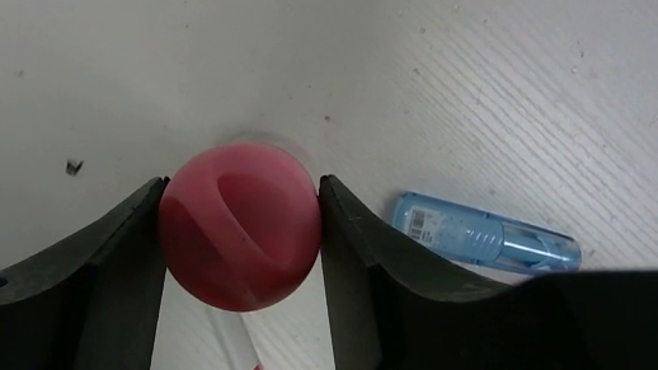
**Question:** how long is the thing, the blue marker seen at column 461, row 233
**Answer:** 8.5 cm

**Question:** Set the gripper width for the blue marker seen at column 461, row 233: how wide is it?
**Answer:** 2.3 cm

**Question:** camera to the pink marker seen at column 233, row 337 distance pls
**Answer:** 24.7 cm

